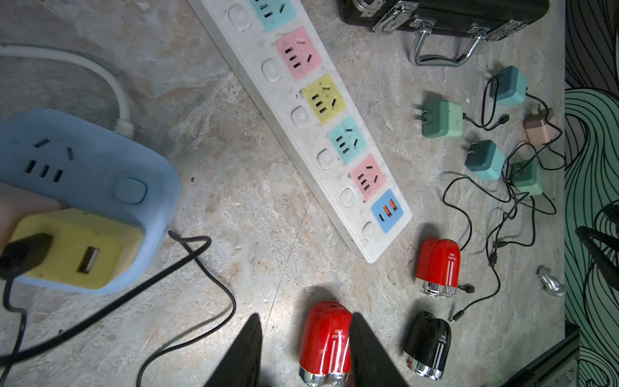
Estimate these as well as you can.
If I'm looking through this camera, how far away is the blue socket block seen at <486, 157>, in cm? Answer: About 30.7 cm from the camera.
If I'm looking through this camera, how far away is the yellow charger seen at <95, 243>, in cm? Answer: About 10.7 cm from the camera.
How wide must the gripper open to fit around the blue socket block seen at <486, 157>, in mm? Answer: Looks like 50 mm.
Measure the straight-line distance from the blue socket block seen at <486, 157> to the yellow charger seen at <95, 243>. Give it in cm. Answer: Somewhere around 42.1 cm.
